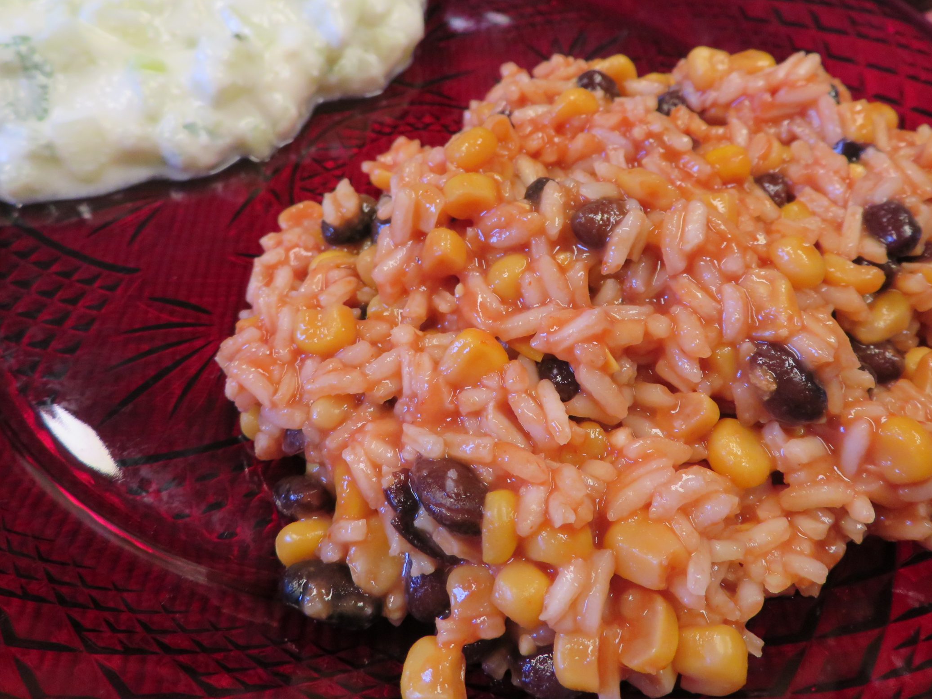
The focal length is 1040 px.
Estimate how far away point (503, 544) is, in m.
0.123
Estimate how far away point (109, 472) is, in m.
0.147
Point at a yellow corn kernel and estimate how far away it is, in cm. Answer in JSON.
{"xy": [646, 550], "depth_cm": 12.1}
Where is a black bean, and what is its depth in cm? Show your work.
Pixel: (328, 594)
Edge pixels: (283, 574), (377, 616)
Size in pixels = √((377 - 283)² + (616 - 574)²) = 103 px
Real size ≈ 1.3 cm
Depth = focal length × real size / size in pixels = 1040 × 1.3 / 103 = 13.1 cm
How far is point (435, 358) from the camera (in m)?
0.136
